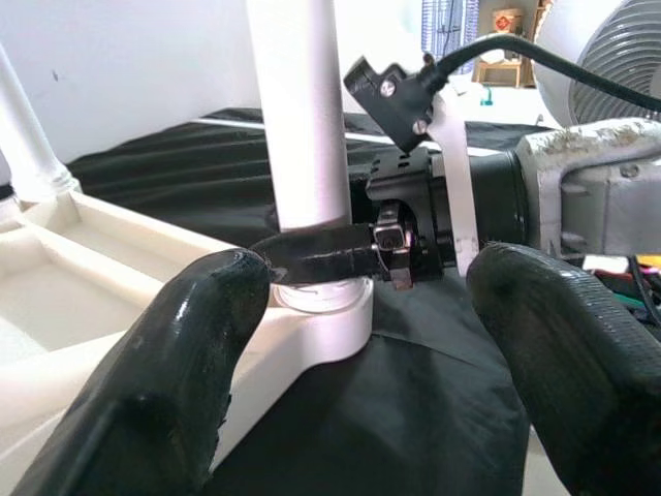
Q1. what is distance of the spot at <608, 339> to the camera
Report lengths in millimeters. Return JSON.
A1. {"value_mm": 61}

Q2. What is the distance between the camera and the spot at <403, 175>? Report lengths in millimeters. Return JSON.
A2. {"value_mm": 178}

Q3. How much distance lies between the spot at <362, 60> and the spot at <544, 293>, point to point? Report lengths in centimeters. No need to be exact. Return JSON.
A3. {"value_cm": 11}

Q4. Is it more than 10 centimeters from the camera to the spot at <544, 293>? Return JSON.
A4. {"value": false}

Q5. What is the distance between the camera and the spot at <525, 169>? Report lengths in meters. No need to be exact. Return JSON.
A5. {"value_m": 0.17}

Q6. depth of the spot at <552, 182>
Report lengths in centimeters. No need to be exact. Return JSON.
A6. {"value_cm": 16}

